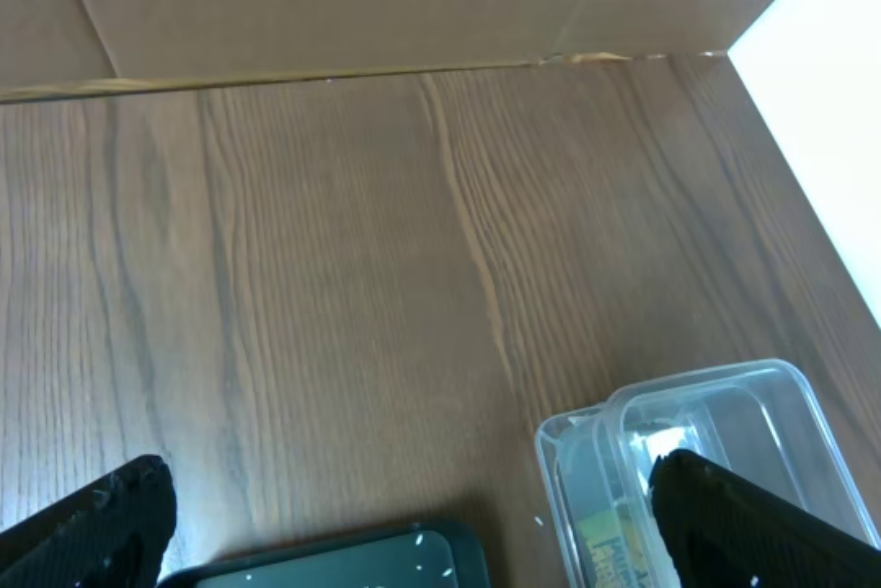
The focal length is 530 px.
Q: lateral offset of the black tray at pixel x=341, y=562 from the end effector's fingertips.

4.1 centimetres to the left, roughly.

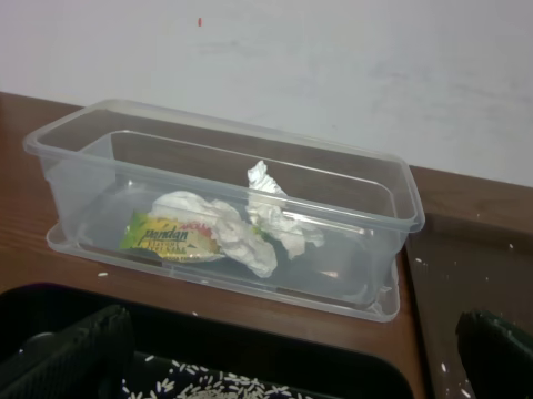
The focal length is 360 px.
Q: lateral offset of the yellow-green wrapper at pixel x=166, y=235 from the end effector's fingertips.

11.2 centimetres to the left, roughly.

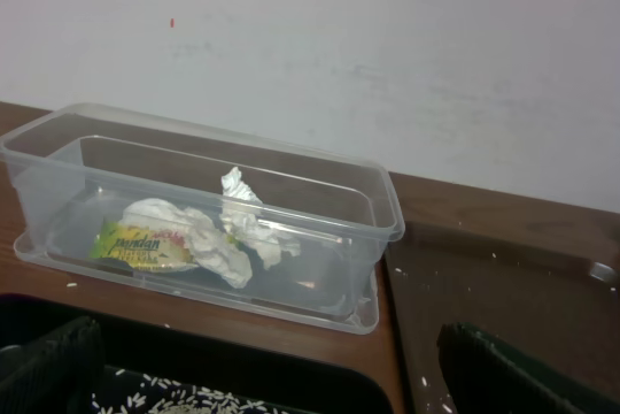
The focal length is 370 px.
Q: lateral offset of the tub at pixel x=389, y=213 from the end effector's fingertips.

9.5 centimetres to the right, roughly.

